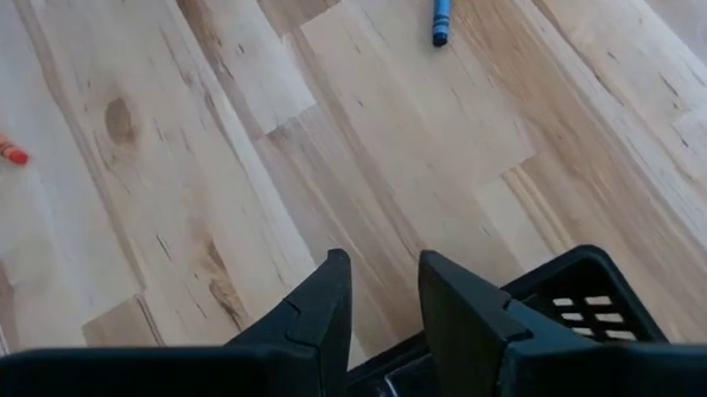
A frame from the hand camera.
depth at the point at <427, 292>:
0.095 meters
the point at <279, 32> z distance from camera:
0.231 meters
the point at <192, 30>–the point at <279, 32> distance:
0.057 meters
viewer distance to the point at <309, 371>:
0.050 meters
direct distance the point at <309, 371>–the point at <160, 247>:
0.194 meters
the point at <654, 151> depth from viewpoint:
0.190 meters
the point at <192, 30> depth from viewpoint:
0.240 meters
